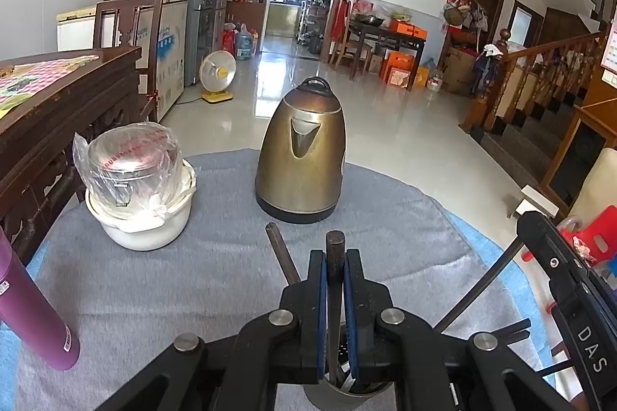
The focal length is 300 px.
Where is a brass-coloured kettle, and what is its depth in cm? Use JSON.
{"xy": [304, 146], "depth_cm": 44.6}
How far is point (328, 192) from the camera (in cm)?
50.8
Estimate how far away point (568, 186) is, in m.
1.835
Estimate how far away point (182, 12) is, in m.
1.858
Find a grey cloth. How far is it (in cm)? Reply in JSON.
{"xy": [126, 303], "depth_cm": 31.1}
